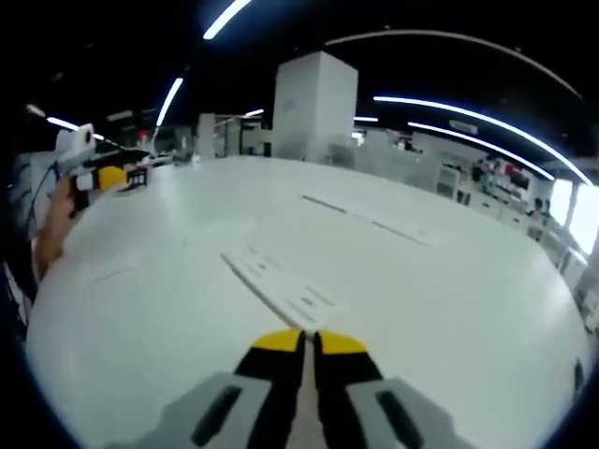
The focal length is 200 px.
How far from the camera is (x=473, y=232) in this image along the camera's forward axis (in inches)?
13.33

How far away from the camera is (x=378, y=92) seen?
3407 millimetres

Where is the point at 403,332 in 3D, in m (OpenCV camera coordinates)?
(0.073, 0.071, 0.122)

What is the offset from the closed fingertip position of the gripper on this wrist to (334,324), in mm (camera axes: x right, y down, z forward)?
(9, 7, 3)

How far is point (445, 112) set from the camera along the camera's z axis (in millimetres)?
3160

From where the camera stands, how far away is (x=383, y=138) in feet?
6.91

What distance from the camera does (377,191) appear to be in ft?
1.81

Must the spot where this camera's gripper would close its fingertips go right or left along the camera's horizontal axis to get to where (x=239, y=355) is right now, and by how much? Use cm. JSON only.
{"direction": "left", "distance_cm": 5.2}

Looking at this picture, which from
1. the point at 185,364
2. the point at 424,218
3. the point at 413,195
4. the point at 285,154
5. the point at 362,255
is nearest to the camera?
the point at 185,364

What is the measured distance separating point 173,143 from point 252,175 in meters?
5.81

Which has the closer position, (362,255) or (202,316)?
(202,316)

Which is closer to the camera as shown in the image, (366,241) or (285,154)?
(366,241)

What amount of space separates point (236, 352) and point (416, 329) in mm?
130

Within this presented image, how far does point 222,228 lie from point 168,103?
17.708ft

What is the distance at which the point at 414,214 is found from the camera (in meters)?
0.38

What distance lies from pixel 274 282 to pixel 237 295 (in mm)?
35

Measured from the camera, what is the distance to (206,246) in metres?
0.21

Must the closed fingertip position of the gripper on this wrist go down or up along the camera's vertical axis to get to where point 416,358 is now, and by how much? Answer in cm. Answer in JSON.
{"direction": "down", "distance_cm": 2.7}

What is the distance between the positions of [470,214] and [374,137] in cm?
206.3

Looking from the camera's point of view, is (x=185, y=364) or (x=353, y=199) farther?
(x=353, y=199)

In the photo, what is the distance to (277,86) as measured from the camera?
2677 mm

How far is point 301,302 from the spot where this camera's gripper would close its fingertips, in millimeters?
25

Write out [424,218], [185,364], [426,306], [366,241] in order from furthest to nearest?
[424,218]
[366,241]
[426,306]
[185,364]

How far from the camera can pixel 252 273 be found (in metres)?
0.17

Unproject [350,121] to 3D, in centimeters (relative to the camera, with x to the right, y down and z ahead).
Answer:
(76.5, -200.2, 289.2)

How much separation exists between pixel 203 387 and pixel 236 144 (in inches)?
220.82

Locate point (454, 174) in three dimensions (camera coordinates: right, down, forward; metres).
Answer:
(1.386, -0.591, 1.383)
